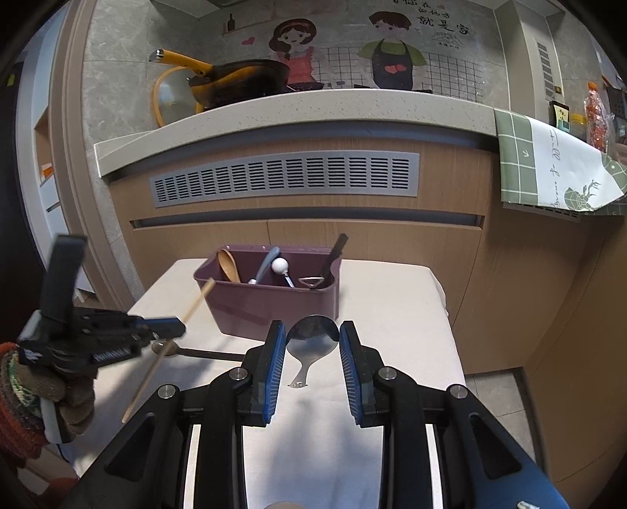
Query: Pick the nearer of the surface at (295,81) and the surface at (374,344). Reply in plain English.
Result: The surface at (374,344) is closer.
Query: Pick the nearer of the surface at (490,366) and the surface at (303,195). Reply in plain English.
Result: The surface at (303,195) is closer.
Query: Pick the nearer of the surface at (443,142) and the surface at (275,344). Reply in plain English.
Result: The surface at (275,344) is closer.
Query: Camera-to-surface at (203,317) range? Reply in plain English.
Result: I'd estimate 37.5 centimeters.
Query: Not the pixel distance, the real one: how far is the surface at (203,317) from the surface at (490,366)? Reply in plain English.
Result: Approximately 85.6 centimeters.
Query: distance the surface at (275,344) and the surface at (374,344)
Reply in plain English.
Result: roughly 24.1 centimeters
